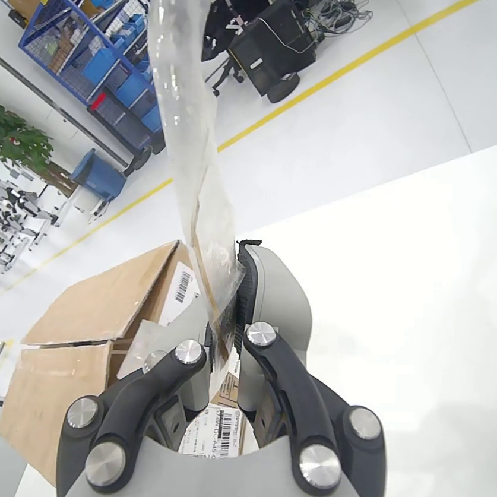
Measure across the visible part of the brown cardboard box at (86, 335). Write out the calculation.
Actual span ≈ 25.1 cm
Edges: (15, 448), (136, 257)
Span in pixels = √((136 - 15)² + (448 - 257)²) = 226 px
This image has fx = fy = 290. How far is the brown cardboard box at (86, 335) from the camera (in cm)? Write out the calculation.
Distance = focal length · actual span / span in pixels = 290 · 25.1 / 226 = 32.2 cm
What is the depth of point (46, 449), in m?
0.270
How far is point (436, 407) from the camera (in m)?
0.226
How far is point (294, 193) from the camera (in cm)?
145.0
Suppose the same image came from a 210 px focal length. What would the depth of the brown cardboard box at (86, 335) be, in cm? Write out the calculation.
Distance = focal length · actual span / span in pixels = 210 · 25.1 / 226 = 23.3 cm
